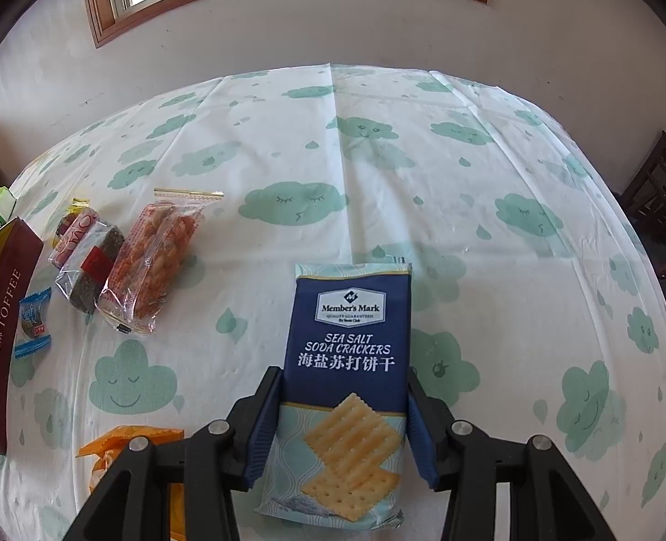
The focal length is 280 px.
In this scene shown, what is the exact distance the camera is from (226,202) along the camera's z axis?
0.618 ft

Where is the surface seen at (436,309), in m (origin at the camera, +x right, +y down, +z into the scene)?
(0.055, 0.020, 0.141)

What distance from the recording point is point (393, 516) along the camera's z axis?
0.070 metres

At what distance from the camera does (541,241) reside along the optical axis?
0.170m

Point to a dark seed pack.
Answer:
[94,266]

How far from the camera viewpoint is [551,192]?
0.206 m

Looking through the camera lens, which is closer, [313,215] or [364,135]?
[313,215]

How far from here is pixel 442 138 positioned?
0.788ft

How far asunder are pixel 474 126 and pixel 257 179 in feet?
0.807

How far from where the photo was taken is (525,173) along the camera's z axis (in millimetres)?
218

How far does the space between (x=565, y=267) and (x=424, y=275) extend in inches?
4.78

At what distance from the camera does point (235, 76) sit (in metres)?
0.376

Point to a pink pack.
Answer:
(75, 234)

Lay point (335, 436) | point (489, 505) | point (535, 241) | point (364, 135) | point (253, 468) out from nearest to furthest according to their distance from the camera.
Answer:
point (489, 505) → point (253, 468) → point (335, 436) → point (535, 241) → point (364, 135)

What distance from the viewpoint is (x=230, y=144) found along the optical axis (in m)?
0.234

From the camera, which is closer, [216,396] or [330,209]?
[216,396]

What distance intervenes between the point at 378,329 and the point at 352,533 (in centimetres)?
9.4

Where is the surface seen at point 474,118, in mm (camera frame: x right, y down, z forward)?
(169, -191, 277)

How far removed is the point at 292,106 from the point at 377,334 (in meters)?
0.278

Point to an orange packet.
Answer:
(139, 432)
